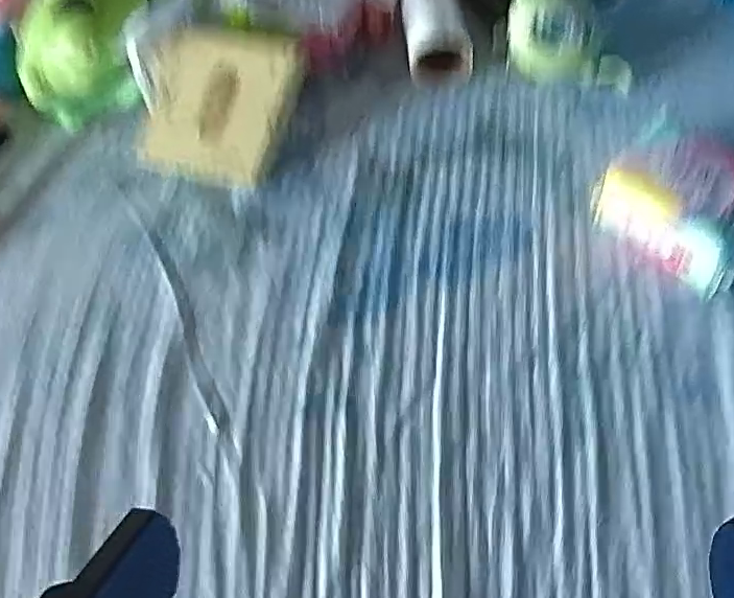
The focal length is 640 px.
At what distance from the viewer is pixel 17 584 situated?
313 mm

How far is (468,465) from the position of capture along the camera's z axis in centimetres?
30.2

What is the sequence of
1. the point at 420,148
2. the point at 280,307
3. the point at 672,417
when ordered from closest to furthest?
the point at 672,417, the point at 280,307, the point at 420,148

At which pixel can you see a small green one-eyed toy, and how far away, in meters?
(550,29), 0.400 meters

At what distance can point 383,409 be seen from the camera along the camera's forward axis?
32.8cm

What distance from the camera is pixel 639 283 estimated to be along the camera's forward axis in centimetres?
33.5

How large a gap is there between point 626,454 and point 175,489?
23.5 centimetres

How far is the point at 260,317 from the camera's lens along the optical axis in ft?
1.23

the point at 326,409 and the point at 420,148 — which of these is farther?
the point at 420,148

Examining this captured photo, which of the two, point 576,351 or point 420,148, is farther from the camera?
point 420,148

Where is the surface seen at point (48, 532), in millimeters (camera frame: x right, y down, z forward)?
(-191, 133, 328)

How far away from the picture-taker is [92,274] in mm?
424

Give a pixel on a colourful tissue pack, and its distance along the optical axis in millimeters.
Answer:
(681, 212), 305 millimeters

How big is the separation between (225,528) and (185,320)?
0.13m

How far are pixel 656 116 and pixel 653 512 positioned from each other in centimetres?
27.1

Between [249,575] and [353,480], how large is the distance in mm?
72

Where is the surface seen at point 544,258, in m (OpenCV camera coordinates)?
(0.101, -0.023, 0.356)

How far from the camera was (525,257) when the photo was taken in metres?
0.36

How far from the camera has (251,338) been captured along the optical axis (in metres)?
0.37
